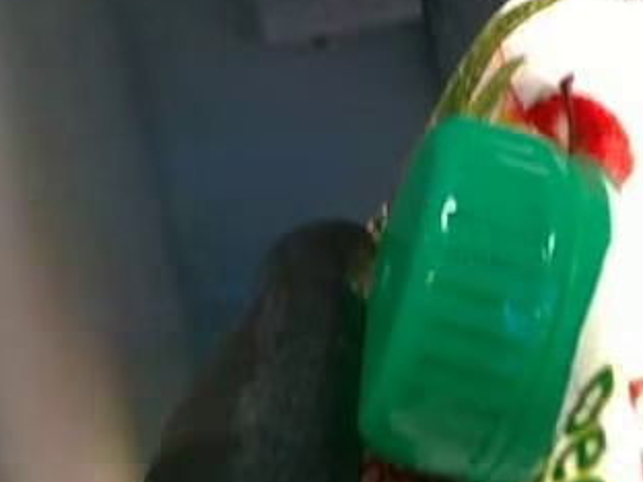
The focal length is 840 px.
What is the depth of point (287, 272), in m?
0.071
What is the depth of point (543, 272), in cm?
6.2
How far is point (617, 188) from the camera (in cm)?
6.8
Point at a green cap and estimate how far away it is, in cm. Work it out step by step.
Pixel: (497, 227)
Endpoints: (429, 473), (524, 135)
Size in pixels = √((524 − 429)² + (473 − 135)²) = 351 px
True size ≈ 2.7 cm
Distance = focal length × true size ÷ size in pixels = 840 × 2.7 ÷ 351 = 6.5 cm
